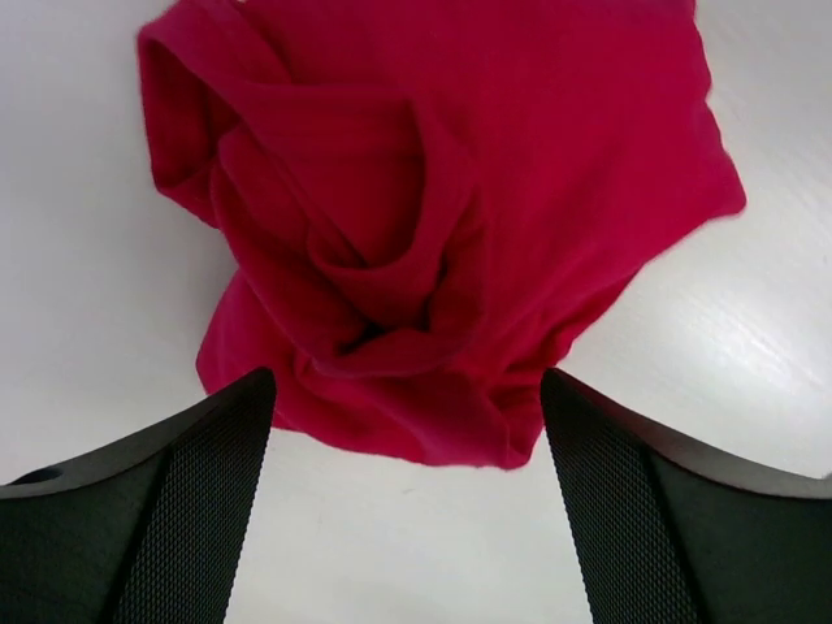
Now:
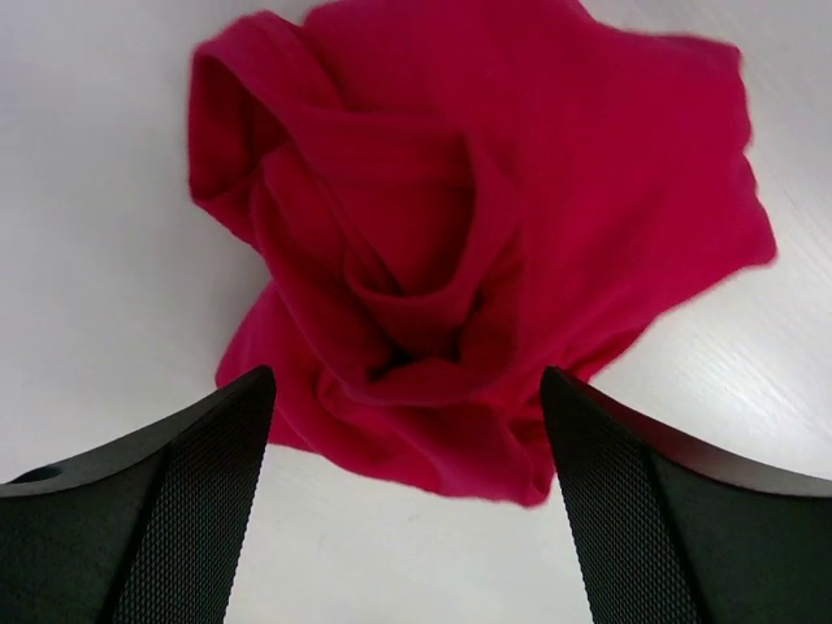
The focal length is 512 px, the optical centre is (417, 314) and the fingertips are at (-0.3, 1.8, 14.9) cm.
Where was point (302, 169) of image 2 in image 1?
[259, 149]
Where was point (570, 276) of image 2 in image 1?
[538, 234]
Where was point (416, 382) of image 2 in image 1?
[389, 353]
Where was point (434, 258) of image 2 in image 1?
[400, 227]
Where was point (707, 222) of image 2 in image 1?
[670, 170]
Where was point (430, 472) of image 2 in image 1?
[413, 443]
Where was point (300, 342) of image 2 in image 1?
[275, 323]
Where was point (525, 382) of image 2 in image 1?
[504, 351]
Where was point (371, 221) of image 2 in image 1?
[333, 196]
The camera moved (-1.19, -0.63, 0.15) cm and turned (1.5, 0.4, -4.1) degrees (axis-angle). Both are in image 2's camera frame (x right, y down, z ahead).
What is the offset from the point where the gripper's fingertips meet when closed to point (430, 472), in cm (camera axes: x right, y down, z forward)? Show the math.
Match in image 1: (413, 443)
Lens distortion: small
Without the rotation = (413, 443) rotated by (-1.5, -0.4, 4.1) degrees = (400, 457)
Shift in x = 400 - 430 = -30 px
Pixels from centre = 400 - 417 = -17 px
Depth = (focal length * move right - pixels from centre * move ahead) / shift = (512 * (-1.19) - (-17) * 0.15) / (-30) = (-609.28 - (-2.55)) / (-30) = -606.73 / (-30) = 20.2 cm
Right of the camera = (x - centre x) * depth / focal length = (430 - 417) * 20.2 / 512 = 0.5 cm
Down from the camera = (y - centre y) * depth / focal length = (472 - 314) * 20.2 / 512 = 6.2 cm
Offset = (right, down, depth) - fingertips = (0.5, 6.2, 20.2) - (-0.3, 1.8, 14.9) = (0.8, 4.4, 5.3) cm
Between the fingers? no
